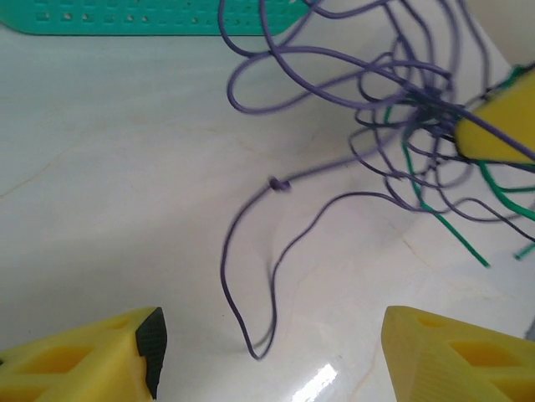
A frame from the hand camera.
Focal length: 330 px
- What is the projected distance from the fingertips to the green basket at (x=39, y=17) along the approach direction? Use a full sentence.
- The gripper's remaining advance to be level with the green basket at (x=39, y=17) is 0.116 meters.
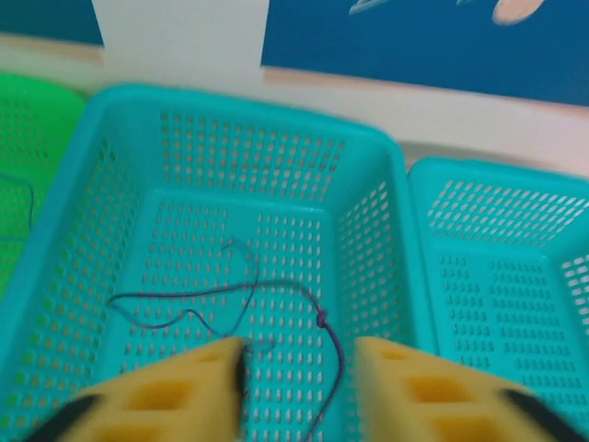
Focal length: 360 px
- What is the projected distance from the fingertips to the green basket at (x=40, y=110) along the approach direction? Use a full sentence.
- The gripper's remaining advance to be level with the green basket at (x=40, y=110) is 0.236 meters.
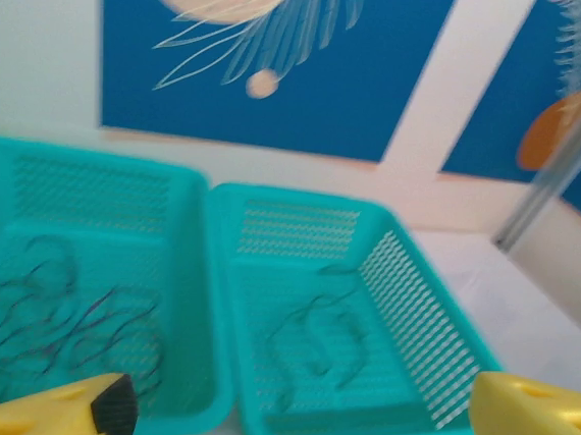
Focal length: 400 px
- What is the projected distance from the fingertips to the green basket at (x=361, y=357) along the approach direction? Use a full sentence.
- The gripper's remaining advance to be level with the green basket at (x=361, y=357) is 0.305 meters.
